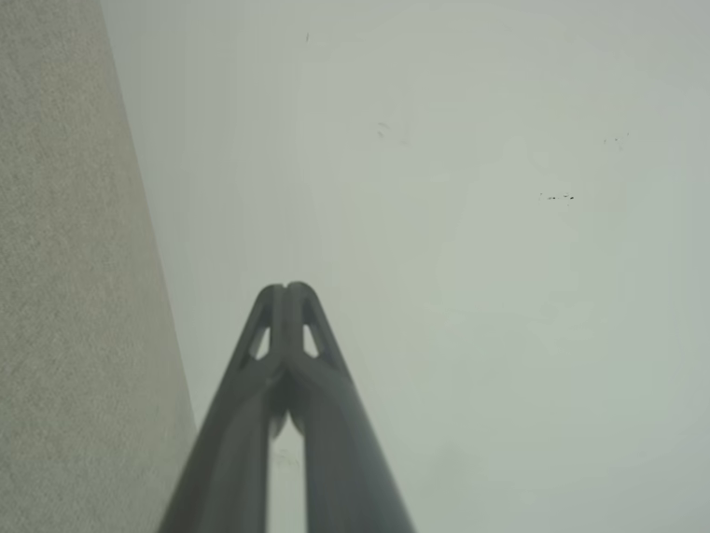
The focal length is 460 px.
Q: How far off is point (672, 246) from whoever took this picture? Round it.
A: 72 centimeters
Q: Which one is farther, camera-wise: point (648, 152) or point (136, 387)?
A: Point (648, 152)
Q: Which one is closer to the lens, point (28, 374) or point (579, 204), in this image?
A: Point (28, 374)
